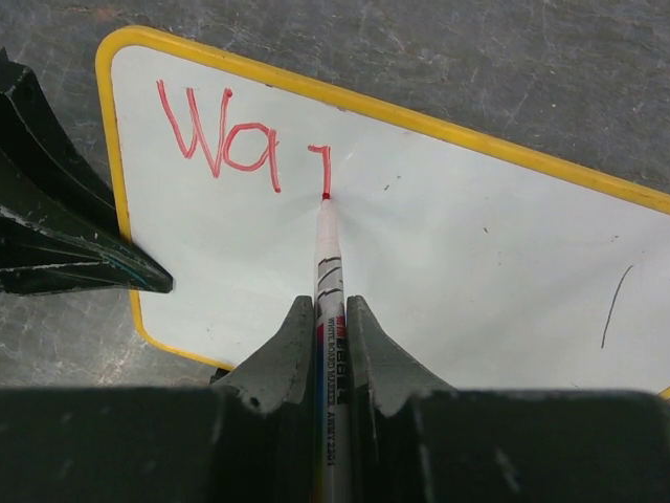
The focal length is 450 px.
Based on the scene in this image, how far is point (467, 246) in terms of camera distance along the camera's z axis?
19.3 cm

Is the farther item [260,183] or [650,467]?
[260,183]

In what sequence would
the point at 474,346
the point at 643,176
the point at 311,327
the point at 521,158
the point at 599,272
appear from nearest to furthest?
the point at 311,327, the point at 521,158, the point at 599,272, the point at 474,346, the point at 643,176

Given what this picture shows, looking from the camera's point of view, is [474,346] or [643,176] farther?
[643,176]

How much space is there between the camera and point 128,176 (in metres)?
0.205

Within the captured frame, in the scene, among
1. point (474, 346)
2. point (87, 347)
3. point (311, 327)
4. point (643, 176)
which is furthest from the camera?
point (643, 176)

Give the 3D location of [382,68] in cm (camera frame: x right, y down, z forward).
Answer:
(3.6, -13.8, 34.1)

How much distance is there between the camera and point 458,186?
17.4 centimetres

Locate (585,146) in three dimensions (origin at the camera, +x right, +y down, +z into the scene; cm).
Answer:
(19.2, -8.1, 34.3)

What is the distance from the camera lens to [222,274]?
23.9 centimetres

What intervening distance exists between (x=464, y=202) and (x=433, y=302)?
0.200 feet

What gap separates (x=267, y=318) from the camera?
25.8 cm

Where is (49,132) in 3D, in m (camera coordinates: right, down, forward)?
(-0.129, -0.054, 0.204)

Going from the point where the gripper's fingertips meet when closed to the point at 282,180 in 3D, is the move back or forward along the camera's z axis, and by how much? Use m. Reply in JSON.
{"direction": "forward", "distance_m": 0.040}

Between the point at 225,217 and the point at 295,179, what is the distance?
4.4cm

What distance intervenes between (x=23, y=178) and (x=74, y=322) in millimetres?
166

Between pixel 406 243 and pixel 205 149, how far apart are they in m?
0.094

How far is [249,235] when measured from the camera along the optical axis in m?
0.215

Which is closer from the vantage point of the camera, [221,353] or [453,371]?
[453,371]

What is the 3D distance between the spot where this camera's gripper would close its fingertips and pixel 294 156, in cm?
6.5

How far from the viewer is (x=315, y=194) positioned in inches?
7.52

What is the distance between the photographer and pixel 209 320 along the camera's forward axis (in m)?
0.271

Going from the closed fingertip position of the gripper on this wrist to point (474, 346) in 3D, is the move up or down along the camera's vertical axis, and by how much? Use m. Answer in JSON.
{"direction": "down", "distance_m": 0.032}

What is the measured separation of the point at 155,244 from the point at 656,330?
0.804ft

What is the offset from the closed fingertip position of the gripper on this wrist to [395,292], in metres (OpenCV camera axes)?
(0.030, 0.003, 0.072)

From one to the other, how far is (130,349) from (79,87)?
0.195 m

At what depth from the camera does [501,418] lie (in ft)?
0.103
